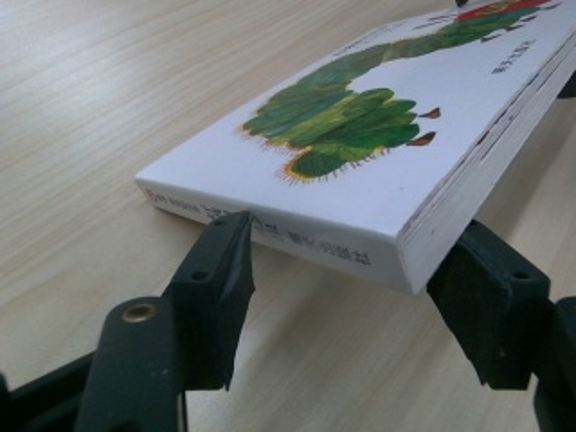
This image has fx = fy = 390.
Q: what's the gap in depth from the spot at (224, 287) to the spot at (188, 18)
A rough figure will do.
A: 174 mm.
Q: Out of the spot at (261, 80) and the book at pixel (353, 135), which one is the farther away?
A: The spot at (261, 80).
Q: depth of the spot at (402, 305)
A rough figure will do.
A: 150 mm.
